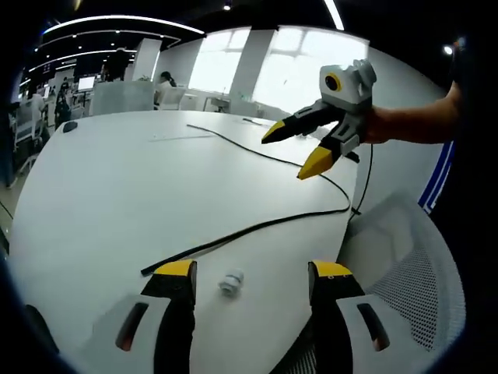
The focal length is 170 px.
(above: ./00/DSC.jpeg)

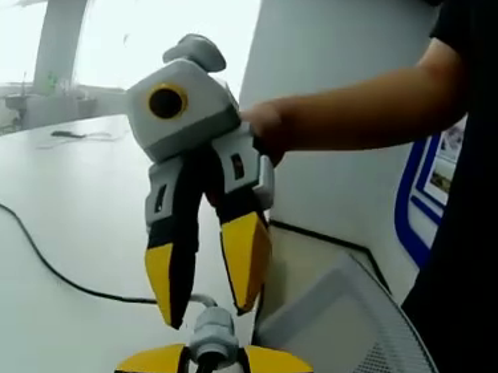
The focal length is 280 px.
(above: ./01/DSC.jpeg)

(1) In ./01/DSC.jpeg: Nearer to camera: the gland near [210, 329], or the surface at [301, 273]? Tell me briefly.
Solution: The gland near [210, 329] is closer.
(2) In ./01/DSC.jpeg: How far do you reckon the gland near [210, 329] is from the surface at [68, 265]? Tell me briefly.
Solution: About 36.7 cm apart.
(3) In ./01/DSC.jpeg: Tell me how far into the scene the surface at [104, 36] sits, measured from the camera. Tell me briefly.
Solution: Looks like 239.1 cm.
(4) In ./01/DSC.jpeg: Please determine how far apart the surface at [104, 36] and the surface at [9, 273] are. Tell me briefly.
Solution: Roughly 295.9 cm in a straight line.
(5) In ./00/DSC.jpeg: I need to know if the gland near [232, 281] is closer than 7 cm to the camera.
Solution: No.
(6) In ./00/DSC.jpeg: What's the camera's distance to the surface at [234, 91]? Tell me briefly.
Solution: Looks like 311.1 cm.
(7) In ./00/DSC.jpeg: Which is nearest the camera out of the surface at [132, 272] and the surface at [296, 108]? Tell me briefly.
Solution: The surface at [132, 272], it seems.
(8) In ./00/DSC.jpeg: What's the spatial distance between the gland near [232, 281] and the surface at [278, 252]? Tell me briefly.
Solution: About 9.4 cm.
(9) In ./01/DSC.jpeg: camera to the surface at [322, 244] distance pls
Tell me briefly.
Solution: 266.4 cm from the camera.
